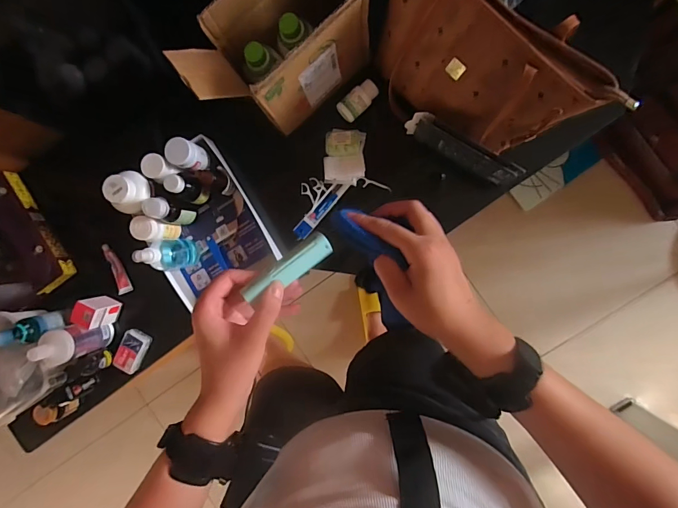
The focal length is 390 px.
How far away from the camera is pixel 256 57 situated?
547 millimetres

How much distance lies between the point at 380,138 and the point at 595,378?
1054 millimetres

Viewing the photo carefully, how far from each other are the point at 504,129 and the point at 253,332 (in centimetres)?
53.8

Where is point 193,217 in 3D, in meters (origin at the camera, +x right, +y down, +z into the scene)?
(-0.278, -0.070, 0.721)

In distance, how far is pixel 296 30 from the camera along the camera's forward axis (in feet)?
1.791

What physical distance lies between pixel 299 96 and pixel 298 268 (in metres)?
0.395

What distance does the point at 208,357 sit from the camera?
32.1 centimetres

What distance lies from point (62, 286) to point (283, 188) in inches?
20.07

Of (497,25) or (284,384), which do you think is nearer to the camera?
(497,25)

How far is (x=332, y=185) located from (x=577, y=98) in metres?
0.384

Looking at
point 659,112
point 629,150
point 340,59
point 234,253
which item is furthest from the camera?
point 629,150

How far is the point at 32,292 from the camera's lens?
74.9 centimetres

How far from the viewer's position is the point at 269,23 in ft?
1.811

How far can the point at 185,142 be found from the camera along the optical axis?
64.4 centimetres

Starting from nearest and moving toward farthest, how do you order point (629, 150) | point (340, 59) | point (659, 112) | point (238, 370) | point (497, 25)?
point (238, 370) < point (497, 25) < point (340, 59) < point (659, 112) < point (629, 150)

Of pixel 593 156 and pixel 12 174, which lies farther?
pixel 593 156

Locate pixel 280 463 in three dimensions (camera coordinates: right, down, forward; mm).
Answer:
(-59, 207, 378)

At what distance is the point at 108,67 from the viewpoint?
0.666 metres

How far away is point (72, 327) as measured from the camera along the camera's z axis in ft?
2.216

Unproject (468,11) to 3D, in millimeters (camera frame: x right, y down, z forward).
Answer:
(165, -312, 507)

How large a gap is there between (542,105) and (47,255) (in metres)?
0.876

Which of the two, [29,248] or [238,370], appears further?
[29,248]

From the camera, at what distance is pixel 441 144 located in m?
0.661
